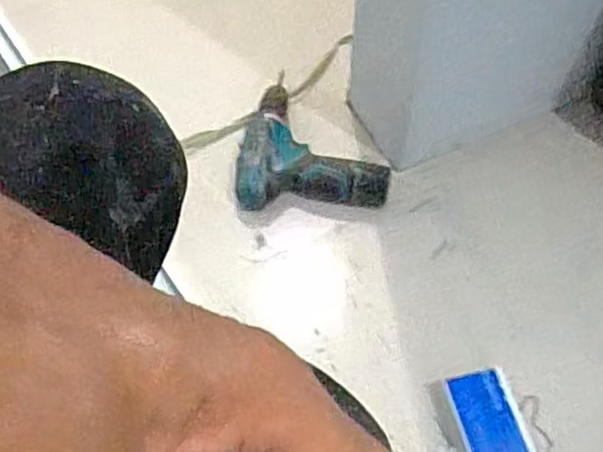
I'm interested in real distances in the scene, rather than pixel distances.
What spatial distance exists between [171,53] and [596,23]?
23.99 inches

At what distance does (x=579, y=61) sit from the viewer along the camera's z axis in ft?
2.675

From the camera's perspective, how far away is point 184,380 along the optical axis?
162mm

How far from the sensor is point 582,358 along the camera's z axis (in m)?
0.711

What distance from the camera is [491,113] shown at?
2.772 feet

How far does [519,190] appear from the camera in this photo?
0.816 m

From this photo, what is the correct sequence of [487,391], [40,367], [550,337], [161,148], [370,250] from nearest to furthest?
1. [40,367]
2. [161,148]
3. [487,391]
4. [550,337]
5. [370,250]

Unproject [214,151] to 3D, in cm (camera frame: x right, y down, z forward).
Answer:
(-11.2, -9.6, 86.1)

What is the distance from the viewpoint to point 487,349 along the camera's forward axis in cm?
71.5

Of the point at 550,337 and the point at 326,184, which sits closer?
the point at 550,337

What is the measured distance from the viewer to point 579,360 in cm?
71.0

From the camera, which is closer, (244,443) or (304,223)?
(244,443)

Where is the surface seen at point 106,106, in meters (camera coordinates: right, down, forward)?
(-0.103, -0.063, 0.352)

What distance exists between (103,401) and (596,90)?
80.9 centimetres

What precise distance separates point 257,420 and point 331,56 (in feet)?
2.762

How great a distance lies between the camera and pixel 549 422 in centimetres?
68.0

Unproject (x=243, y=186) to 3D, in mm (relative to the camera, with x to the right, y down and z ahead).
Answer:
(-71, -48, 814)

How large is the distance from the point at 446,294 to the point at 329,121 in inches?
11.30

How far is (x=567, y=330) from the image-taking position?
0.725 meters

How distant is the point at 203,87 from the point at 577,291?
26.73 inches

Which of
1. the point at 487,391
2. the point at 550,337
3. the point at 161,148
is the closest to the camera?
the point at 161,148

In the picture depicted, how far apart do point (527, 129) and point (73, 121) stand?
2.116 ft

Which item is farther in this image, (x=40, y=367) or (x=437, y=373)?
(x=437, y=373)
